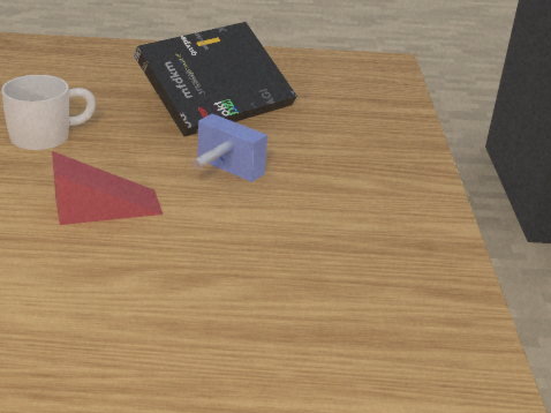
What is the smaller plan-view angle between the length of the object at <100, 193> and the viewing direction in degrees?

70

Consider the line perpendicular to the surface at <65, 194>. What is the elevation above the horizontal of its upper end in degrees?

0

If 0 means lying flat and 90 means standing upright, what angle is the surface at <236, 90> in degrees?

29

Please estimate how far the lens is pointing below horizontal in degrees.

32

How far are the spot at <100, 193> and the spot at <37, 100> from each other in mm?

224

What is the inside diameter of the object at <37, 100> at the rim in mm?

67

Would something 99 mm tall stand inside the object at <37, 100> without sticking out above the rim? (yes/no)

no

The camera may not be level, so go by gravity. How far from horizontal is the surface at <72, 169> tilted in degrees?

29

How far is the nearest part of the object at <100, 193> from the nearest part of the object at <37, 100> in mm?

104

